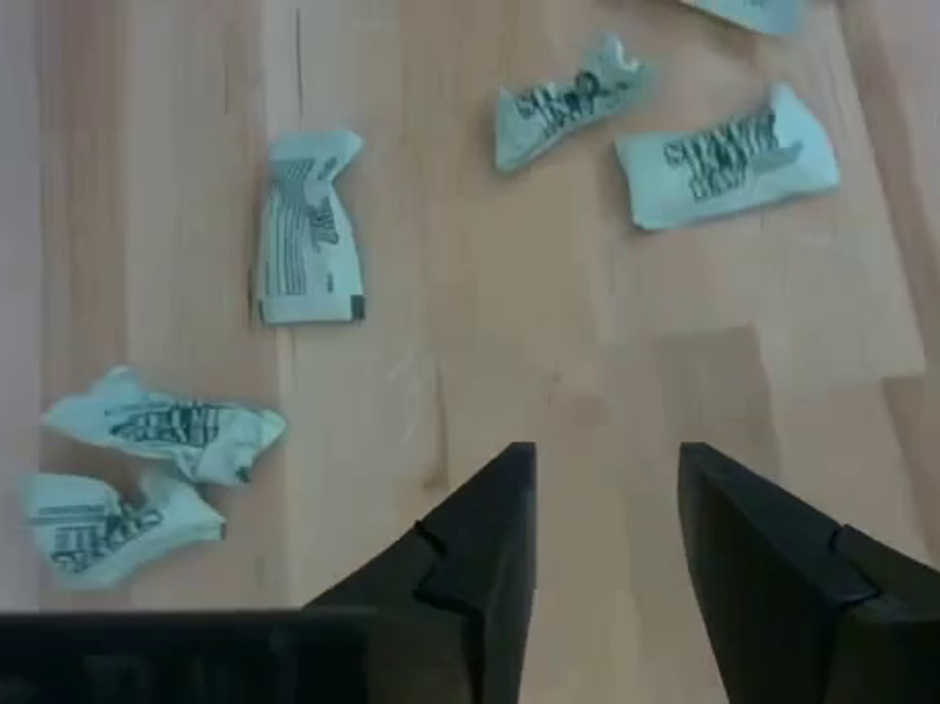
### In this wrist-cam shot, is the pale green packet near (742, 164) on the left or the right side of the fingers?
Right, no doubt.

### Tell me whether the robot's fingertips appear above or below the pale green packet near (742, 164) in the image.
In the image, the robot's fingertips are below the pale green packet near (742, 164).

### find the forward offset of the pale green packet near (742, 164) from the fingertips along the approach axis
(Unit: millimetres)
Roughly 98 mm ahead of the tips.

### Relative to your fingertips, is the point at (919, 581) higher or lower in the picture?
In the picture, the point at (919, 581) appears lower than the fingertips.

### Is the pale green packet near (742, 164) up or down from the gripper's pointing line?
Move up.

